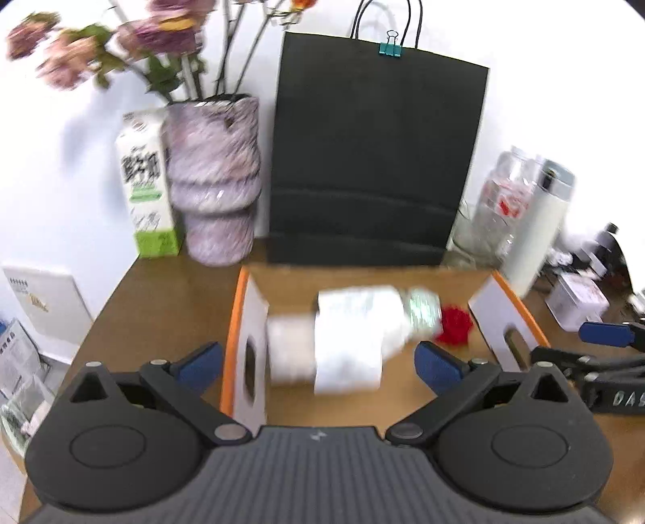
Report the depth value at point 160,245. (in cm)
42.7 cm

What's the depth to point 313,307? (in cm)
35.6 cm

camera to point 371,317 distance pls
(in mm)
296 mm

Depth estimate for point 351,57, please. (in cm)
27.9 cm

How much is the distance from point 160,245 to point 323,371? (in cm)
33.2 cm

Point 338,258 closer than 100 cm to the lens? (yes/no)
yes

